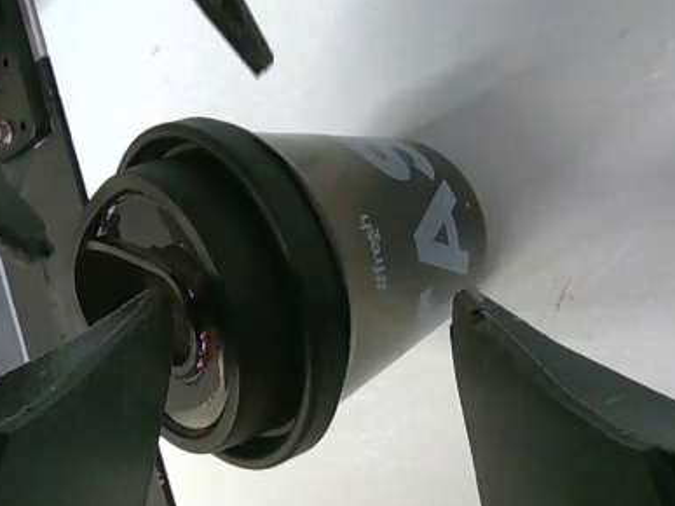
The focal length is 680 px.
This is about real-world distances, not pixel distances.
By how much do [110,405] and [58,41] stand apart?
1.070 feet

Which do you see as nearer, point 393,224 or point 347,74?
point 393,224

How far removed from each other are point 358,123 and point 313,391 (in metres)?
0.128

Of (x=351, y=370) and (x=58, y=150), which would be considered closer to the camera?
(x=351, y=370)

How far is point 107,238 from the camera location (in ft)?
0.558

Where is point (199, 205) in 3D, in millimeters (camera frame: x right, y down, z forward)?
(-30, -11, 149)

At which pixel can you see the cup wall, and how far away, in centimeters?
(414,246), 18.2 centimeters

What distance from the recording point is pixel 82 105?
0.368 m

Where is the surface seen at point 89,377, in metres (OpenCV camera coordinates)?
(-0.035, 0.017, 0.095)

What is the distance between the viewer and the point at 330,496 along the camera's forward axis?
0.302m

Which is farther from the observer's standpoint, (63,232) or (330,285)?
(63,232)

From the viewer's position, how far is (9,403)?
84 mm

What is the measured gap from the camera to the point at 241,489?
13.47 inches

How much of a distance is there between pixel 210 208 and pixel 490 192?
0.110 meters

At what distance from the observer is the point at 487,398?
12.2 cm

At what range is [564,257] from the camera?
0.214 m

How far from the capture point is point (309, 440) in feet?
0.525

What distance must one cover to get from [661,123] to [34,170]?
1.154 feet
